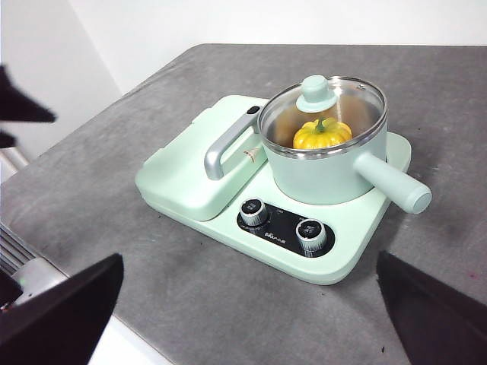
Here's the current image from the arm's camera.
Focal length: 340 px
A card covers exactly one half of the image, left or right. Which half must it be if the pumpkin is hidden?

right

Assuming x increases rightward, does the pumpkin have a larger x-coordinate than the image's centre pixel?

yes

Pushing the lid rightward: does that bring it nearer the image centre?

no

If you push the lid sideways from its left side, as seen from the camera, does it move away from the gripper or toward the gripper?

away from the gripper

